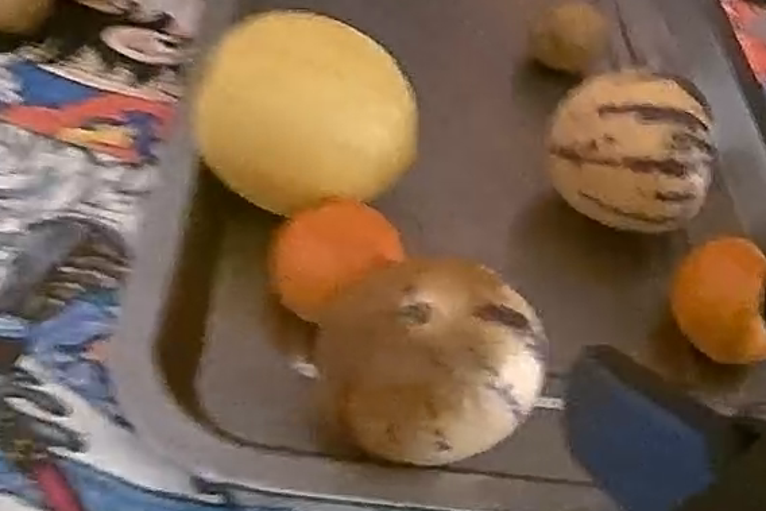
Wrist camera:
<question>For someone facing the camera, would it be right to tell them the speckled tan fruit at (437, 362) is on their right compared to the small brown fruit at (568, 35)? Answer in JSON.</question>
<answer>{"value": "yes"}</answer>
<question>Pushing it toward the image centre, which direction does the striped melon go: right or left? Answer in JSON.</question>
<answer>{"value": "left"}</answer>
<question>Would shifting the small brown fruit at (568, 35) a little to the right in the picture bring it closer to the speckled tan fruit at (437, 362) there? Answer in JSON.</question>
<answer>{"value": "no"}</answer>
<question>Suppose a pointer is wrongly resting on the yellow fruit at (302, 109) instead of the striped melon. To fix it, should it slide left or right in the picture? Answer in JSON.</question>
<answer>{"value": "right"}</answer>
<question>Applying a synthetic depth-of-field filter focused right near the lens, which would lose more detail, the speckled tan fruit at (437, 362) or the small brown fruit at (568, 35)? Answer in JSON.</question>
<answer>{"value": "the small brown fruit"}</answer>
